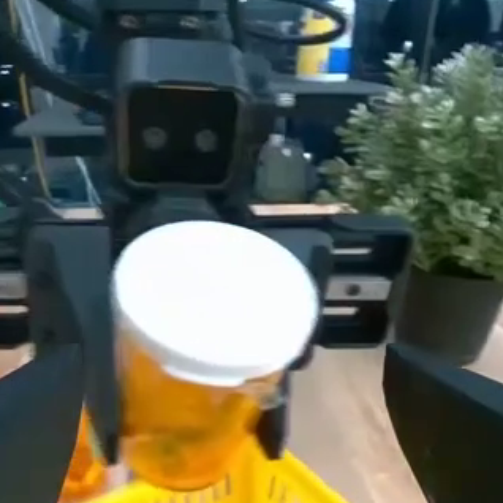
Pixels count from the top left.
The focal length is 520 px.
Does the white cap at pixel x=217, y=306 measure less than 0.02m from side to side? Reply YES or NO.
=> NO
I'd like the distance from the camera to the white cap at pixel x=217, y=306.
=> 0.11m
